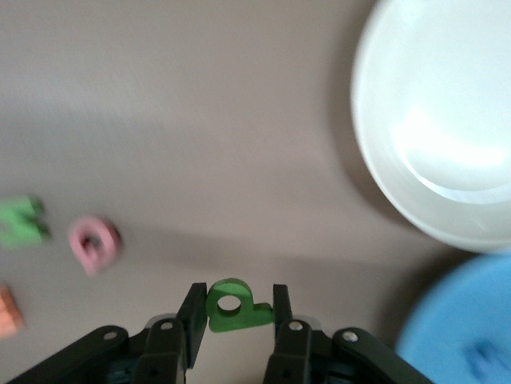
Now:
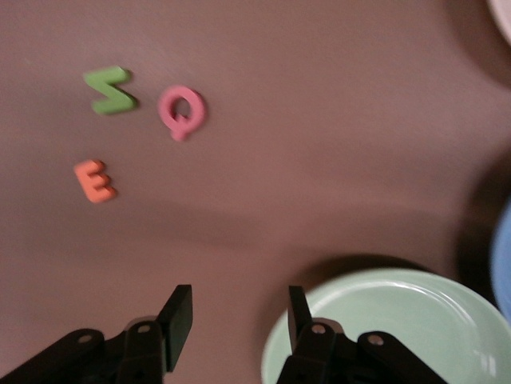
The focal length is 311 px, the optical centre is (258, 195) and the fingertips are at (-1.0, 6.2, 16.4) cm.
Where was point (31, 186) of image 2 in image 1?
out of view
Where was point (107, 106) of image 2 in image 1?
[16, 236]
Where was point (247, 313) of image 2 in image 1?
out of view
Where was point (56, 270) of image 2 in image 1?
out of view
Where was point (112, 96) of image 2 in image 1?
[20, 224]
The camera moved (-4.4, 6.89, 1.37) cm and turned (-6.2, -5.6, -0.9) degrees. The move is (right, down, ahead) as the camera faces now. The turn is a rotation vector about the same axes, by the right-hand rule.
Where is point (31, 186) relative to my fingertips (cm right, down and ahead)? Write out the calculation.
In image 1: out of view, so can't triangulate
Depth ≈ 26.7 cm
Right of the camera ≈ -19.7 cm
Down from the camera ≈ -0.8 cm
Offset = (right, down, depth) - fingertips = (-19.7, -0.8, 26.7) - (-1.0, 6.2, 16.4) = (-18.7, -7.0, 10.3) cm
Between the fingers? no
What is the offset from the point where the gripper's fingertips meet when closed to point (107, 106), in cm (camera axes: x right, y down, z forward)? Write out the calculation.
In image 1: (16, 236)
Lens distortion: small
Without the rotation = (16, 236) rotated by (6.2, 5.6, 0.9) degrees = (63, 197)
Disparity in y = 197 - 106 = 91 px
Pixels from centre = 197 - 195 = 2 px
Depth = (focal length × move down - pixels from centre × move ahead) / disparity = (311 × 6.89 - 2 × 1.37) / 91 = (2142.79 - 2.74) / 91 = 2140.05 / 91 = 23.5 cm
Right of the camera = (x - centre x) × depth / focal length = (107 - 258) × 23.5 / 311 = -11.4 cm
Down from the camera = (y - centre y) × depth / focal length = (106 - 195) × 23.5 / 311 = -6.7 cm
Offset = (right, down, depth) - fingertips = (-11.4, -6.7, 23.5) - (-1.0, 6.2, 16.4) = (-10.4, -12.9, 7.1) cm
Between the fingers? no
